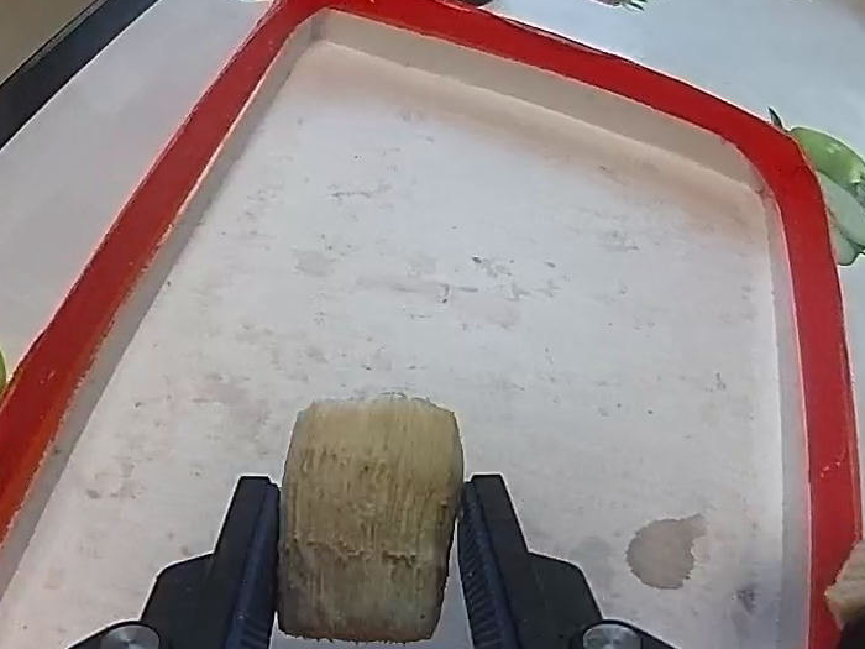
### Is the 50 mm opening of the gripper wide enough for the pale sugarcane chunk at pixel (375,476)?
yes

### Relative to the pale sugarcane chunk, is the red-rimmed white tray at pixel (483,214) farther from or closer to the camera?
farther

